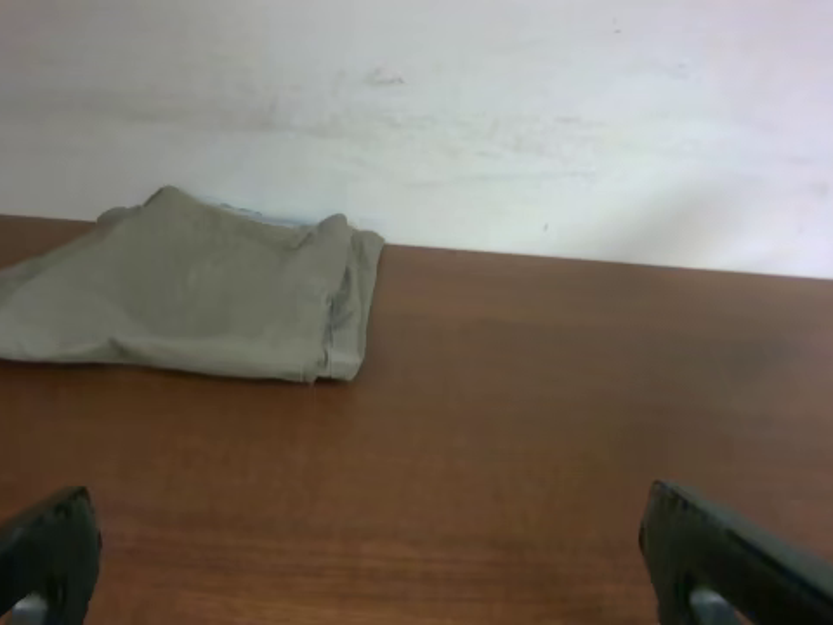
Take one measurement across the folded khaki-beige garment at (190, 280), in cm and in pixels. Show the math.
Real size: about 31.6 cm
Edges: (4, 267), (373, 294)
Size in pixels = sqrt((373 - 4)^2 + (294 - 267)^2) = 370 px
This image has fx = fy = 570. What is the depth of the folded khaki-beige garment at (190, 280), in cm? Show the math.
Depth = focal length * real size / size in pixels = 570 * 31.6 / 370 = 48.7 cm
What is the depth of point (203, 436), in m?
0.361
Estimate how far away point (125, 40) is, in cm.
55.6
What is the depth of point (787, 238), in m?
0.599
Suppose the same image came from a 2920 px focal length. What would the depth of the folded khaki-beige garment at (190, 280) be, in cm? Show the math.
Depth = focal length * real size / size in pixels = 2920 * 31.6 / 370 = 249.4 cm
